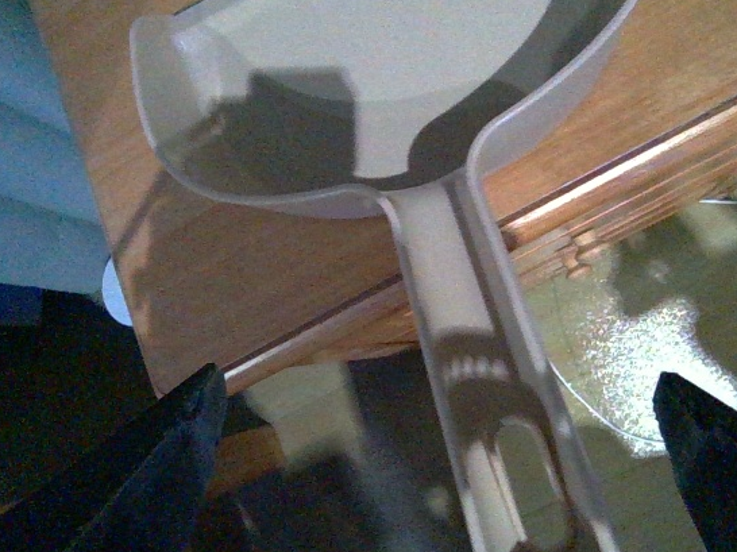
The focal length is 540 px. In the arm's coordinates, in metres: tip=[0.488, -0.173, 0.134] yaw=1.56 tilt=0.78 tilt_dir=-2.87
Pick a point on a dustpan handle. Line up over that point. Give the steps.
Dustpan handle: pixel (492, 375)
Where the gripper would land: (463, 389)
Offset right in the picture ≈ 0.008 m
Offset up in the picture ≈ 0.004 m
Picture right, in the arm's axes = (cos(yaw), sin(yaw)) = (cos(1.56), sin(1.56)) = (0.011, 1.000)
Picture up, in the arm's axes = (-sin(yaw), cos(yaw)) = (-1.000, 0.011)
Move = offset right × picture right + offset up × picture up = 0.008 × (0.011, 1.000) + 0.004 × (-1.000, 0.011) = (-0.004, 0.008) m
Goal = tip + move = (0.488, -0.173) + (-0.004, 0.008) = (0.484, -0.165) m
Distance to move = √((-0.004)² + 0.008²) = 0.009 m
Already lined up (within 0.02 m)? 0.009 < 0.02, so yes
